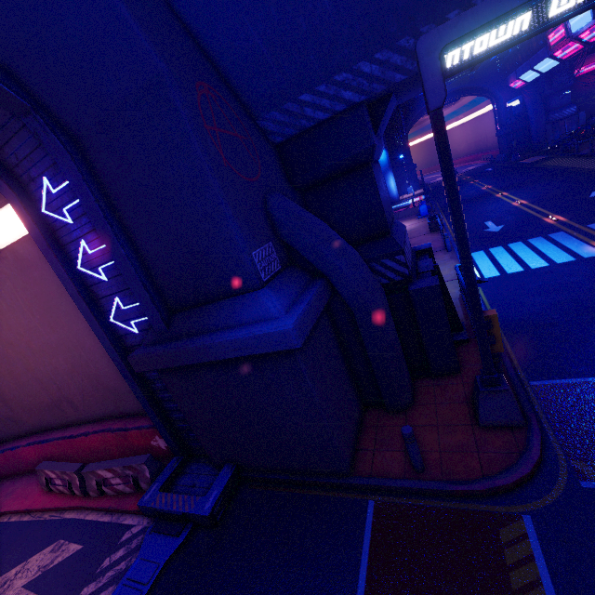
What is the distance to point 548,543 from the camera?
4496mm

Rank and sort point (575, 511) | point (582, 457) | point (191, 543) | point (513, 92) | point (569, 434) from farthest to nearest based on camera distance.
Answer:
point (513, 92), point (191, 543), point (569, 434), point (582, 457), point (575, 511)

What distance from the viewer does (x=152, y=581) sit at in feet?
20.0

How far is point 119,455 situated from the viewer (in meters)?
10.3

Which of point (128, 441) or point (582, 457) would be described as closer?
point (582, 457)

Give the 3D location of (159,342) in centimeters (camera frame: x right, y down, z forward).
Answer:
(-313, 102, 674)

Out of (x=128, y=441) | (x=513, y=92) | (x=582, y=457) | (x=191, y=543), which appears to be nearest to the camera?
(x=582, y=457)

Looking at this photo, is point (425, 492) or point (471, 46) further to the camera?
point (425, 492)

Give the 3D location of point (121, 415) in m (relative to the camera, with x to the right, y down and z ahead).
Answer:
(-6.11, 4.08, 10.32)

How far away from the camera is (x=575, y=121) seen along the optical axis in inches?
1512

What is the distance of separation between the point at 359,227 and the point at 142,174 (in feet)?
17.6

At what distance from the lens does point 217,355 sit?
5871 mm

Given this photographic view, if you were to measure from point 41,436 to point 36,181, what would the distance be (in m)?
10.1

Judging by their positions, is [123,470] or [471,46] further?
[123,470]

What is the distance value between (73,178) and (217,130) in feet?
9.75

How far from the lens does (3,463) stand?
38.6ft

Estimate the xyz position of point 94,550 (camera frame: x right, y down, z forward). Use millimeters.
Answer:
(-5065, 6317, 7418)

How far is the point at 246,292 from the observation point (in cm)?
591

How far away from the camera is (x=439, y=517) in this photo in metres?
5.34

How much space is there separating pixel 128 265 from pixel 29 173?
2980 mm

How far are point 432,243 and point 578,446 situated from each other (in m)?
16.0

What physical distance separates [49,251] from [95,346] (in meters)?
3.46

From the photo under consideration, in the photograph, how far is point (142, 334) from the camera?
7395 millimetres
